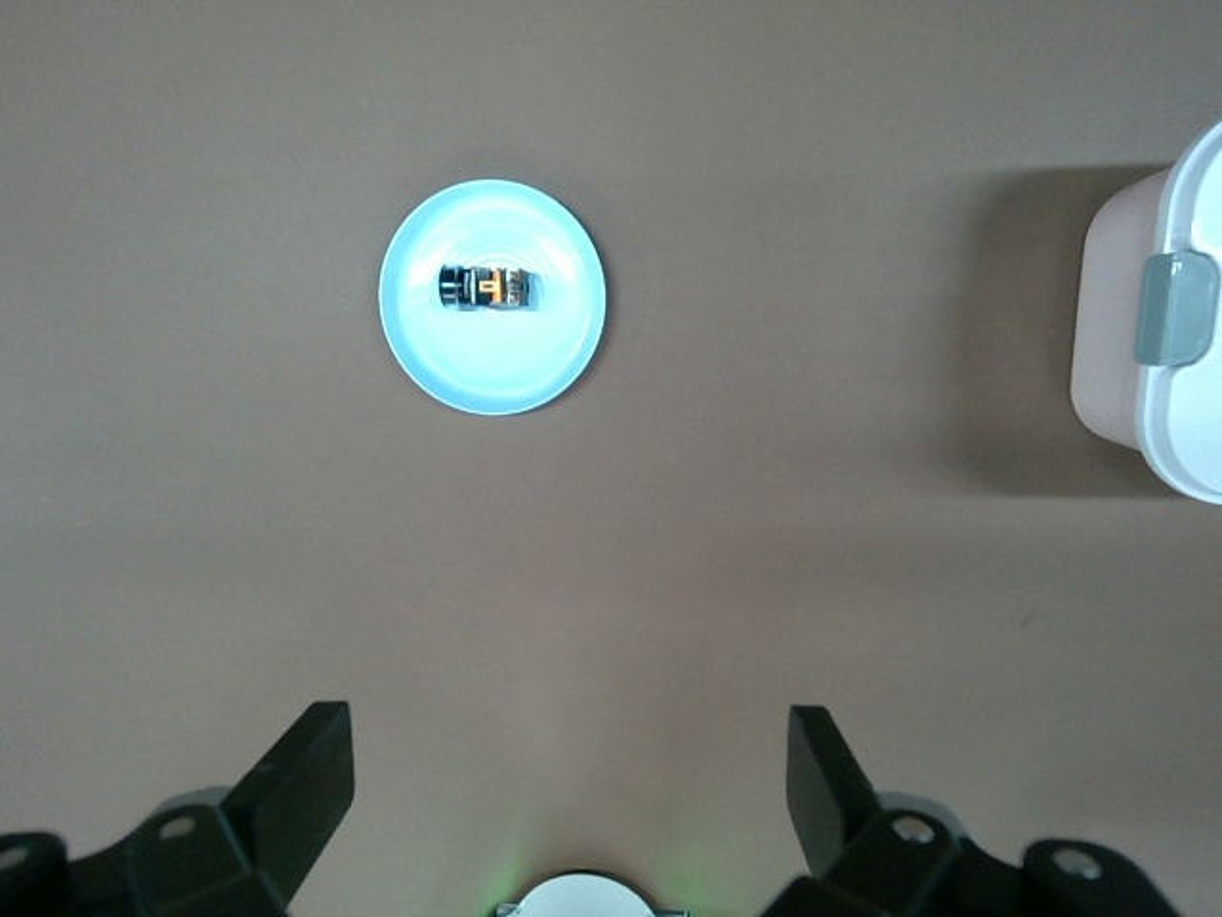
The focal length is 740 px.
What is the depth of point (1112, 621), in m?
0.624
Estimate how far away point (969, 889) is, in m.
0.098
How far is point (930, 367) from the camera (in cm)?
59.6
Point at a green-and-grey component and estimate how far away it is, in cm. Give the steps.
Location: (1177, 314)
Opposite edges: (1172, 364), (1184, 252)
Apparent span = sqrt((1184 - 1172)^2 + (364 - 252)^2) = 113 px
True span: about 6.4 cm
Distance = focal length * true span / apparent span = 740 * 6.4 / 113 = 41.9 cm
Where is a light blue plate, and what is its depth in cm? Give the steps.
Location: (485, 362)
Opposite edges: (492, 180), (492, 413)
Apparent span = 413 - 180 = 233 px
True span: about 18.4 cm
Distance = focal length * true span / apparent span = 740 * 18.4 / 233 = 58.4 cm
